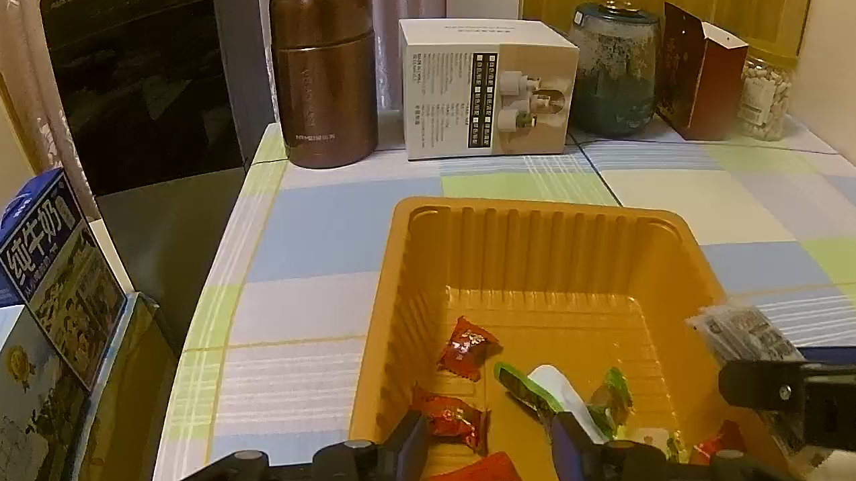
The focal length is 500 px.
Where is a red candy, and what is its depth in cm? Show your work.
Position in the image: (469, 343)
Edge pixels: (456, 374), (480, 327)
Apparent size = √((480 − 456)² + (374 − 327)²) = 53 px
Real size ≈ 3.5 cm
Depth = focal length × real size / apparent size = 500 × 3.5 / 53 = 33.0 cm
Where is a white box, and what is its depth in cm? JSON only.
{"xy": [484, 85], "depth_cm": 49.0}
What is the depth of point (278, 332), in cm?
33.9
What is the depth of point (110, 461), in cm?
58.3
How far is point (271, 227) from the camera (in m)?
0.43
